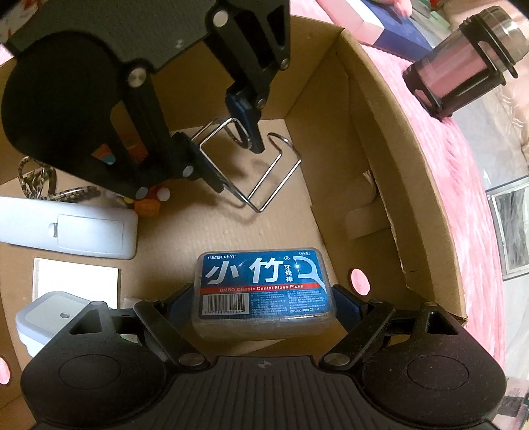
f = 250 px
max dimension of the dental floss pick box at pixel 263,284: 6.7 centimetres.
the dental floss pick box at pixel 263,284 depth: 11.4 centimetres.
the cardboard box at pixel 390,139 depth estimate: 11.4 centimetres.
